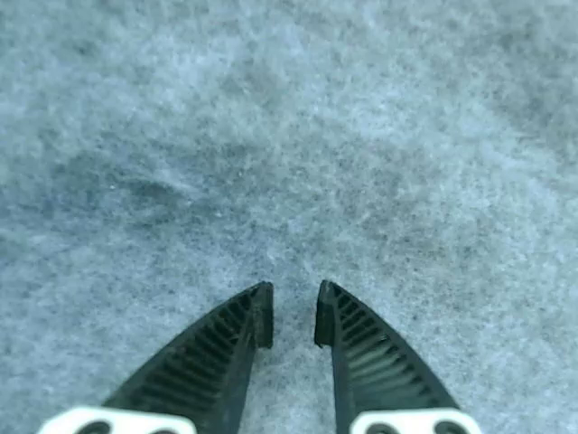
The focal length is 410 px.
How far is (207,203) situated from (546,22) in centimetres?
12.7

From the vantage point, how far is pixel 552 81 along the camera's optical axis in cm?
13.8

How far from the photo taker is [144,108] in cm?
11.5

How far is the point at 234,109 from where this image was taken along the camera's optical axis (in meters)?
0.119

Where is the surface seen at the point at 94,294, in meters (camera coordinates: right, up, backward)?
(-0.058, -0.022, -0.115)

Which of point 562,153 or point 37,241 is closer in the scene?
point 37,241

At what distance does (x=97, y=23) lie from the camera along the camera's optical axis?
11.5cm

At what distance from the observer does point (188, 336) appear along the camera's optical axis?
0.094 meters

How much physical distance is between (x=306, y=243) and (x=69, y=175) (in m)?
0.069

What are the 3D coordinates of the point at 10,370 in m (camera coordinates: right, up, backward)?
(-0.079, -0.042, -0.111)

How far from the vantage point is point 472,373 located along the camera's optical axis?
13.6cm

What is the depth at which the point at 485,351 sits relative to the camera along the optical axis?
0.447 ft

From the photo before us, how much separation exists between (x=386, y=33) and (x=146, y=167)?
0.085 meters

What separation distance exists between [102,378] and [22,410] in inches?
0.90

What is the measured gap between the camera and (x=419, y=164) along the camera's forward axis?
0.130 m

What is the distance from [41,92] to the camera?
4.38 inches

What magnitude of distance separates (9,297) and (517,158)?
0.160 m

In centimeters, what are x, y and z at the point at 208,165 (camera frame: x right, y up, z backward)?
(-2.6, 1.5, -11.8)

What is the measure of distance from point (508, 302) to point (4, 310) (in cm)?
15.3

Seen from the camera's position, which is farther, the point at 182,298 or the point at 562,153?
the point at 562,153

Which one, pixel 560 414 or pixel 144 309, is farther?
pixel 560 414
